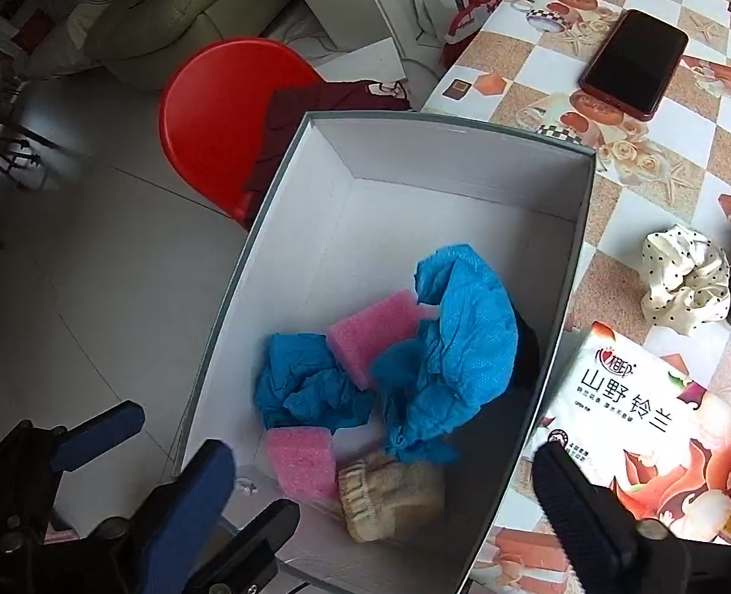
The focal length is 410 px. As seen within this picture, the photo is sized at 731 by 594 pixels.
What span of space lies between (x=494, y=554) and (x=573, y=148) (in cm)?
28.0

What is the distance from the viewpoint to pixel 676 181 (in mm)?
258

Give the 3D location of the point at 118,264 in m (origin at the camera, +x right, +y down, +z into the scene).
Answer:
(-0.963, -0.144, 1.374)

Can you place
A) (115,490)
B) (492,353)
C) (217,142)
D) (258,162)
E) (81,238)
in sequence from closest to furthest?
1. (492,353)
2. (217,142)
3. (258,162)
4. (115,490)
5. (81,238)

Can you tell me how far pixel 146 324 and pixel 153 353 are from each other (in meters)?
0.107

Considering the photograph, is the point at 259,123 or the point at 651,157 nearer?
the point at 651,157

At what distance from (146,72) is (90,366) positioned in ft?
3.851

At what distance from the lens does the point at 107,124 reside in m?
1.738

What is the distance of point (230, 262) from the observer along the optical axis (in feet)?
3.739

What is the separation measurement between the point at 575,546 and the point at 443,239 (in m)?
0.267

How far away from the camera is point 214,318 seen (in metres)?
1.121

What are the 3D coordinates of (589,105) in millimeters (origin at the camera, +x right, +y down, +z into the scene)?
(201, -180, 301)

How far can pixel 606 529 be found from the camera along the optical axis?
0.064 metres

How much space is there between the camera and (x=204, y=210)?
1234 mm

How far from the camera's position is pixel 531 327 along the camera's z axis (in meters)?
0.277

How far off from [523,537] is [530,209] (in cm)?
24.9

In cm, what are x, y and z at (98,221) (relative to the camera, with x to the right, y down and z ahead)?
(-119.1, -35.9, 151.5)

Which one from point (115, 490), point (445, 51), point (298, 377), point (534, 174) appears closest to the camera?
point (534, 174)

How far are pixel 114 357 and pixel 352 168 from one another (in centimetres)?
134.2

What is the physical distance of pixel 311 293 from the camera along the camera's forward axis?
34.9cm

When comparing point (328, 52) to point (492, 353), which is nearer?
point (492, 353)

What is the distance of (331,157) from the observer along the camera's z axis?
0.322m
